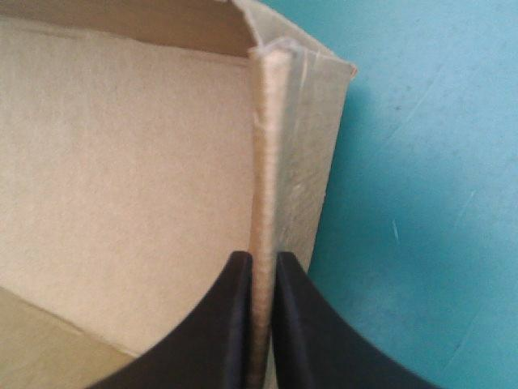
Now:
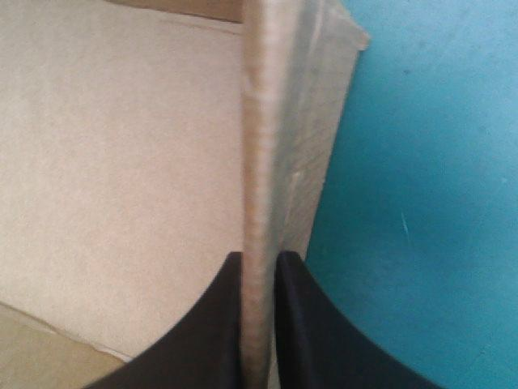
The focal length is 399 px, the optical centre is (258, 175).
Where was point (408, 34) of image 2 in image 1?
[398, 80]
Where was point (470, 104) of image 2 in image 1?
[445, 133]
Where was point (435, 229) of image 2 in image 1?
[419, 234]
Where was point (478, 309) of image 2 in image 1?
[456, 305]
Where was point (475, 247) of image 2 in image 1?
[452, 250]
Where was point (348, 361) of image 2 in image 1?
on the gripper
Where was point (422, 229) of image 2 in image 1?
[409, 234]
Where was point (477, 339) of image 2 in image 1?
[455, 333]
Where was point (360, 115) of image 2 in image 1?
[360, 140]
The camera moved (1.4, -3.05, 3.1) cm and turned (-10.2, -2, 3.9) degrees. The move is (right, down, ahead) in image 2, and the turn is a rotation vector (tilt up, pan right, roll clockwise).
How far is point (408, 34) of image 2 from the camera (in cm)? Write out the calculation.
In image 1: (398, 80)
Lens distortion: small
Without the rotation = (398, 80) rotated by (10.2, 2, -3.9) degrees = (414, -12)
Disparity in y = -12 − 34 = -46 px
Pixels from centre = -12 − 175 = -187 px
Depth = (focal length × move down − pixels from centre × move ahead) ÷ disparity = (399 × (-3.05) − (-187) × 3.1) ÷ (-46) = (-1216.95 − (-579.7)) ÷ (-46) = -637.25 ÷ (-46) = 13.9 cm
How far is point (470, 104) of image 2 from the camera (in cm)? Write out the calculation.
In image 1: (445, 133)
Lens distortion: small
Without the rotation = (445, 133) rotated by (10.2, 2, -3.9) degrees = (464, 44)
Disparity in y = 44 − 104 = -60 px
Pixels from centre = 44 − 175 = -131 px
Depth = (focal length × move down − pixels from centre × move ahead) ÷ disparity = (399 × (-3.05) − (-131) × 3.1) ÷ (-60) = (-1216.95 − (-406.1)) ÷ (-60) = -810.85 ÷ (-60) = 13.5 cm
